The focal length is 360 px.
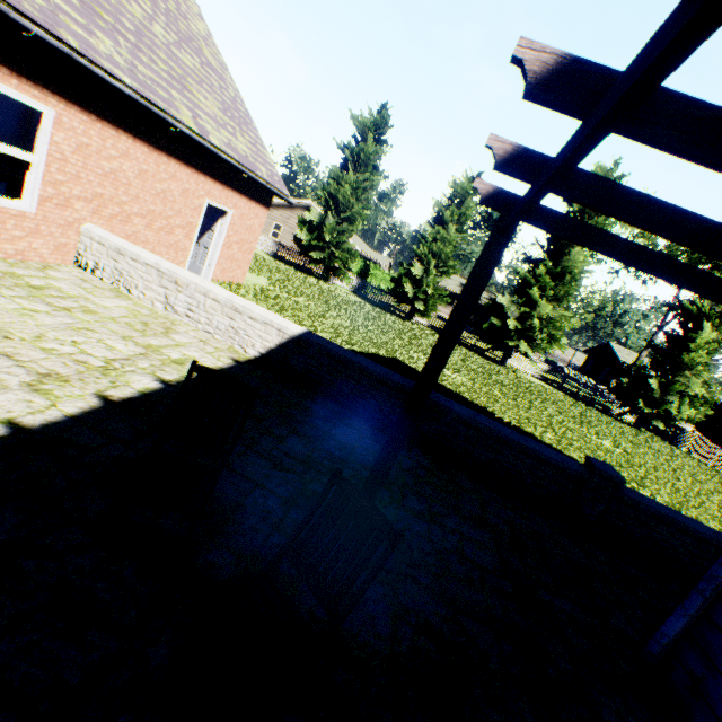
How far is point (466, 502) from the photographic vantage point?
4770 millimetres

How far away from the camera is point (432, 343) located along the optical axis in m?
19.3

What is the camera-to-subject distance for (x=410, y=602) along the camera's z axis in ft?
9.41

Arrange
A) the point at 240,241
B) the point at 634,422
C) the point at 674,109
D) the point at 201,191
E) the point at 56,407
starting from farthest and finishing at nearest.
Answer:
the point at 634,422 → the point at 240,241 → the point at 201,191 → the point at 56,407 → the point at 674,109

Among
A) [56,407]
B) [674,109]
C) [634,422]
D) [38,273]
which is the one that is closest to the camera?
[674,109]

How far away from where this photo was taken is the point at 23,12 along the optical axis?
4531mm

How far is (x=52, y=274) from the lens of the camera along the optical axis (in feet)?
19.7

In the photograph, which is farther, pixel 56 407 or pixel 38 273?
pixel 38 273

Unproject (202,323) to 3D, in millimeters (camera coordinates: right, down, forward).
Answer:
(-2850, -680, 6492)

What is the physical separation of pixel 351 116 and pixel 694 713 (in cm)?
2845

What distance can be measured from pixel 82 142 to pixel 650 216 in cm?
798

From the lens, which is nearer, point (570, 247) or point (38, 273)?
point (38, 273)

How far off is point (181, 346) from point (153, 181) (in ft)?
14.7

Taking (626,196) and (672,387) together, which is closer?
(626,196)

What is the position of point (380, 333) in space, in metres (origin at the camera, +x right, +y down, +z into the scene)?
(0.80, -1.13, 14.71)

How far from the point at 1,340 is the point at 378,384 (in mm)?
4660

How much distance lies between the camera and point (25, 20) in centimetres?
443

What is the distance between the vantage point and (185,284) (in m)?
6.44

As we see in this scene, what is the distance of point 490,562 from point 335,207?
83.4ft

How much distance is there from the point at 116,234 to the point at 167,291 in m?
2.19

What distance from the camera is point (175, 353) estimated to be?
521cm

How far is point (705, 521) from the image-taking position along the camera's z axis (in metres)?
9.26

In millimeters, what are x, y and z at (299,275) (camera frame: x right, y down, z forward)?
(-3856, -5342, 22641)
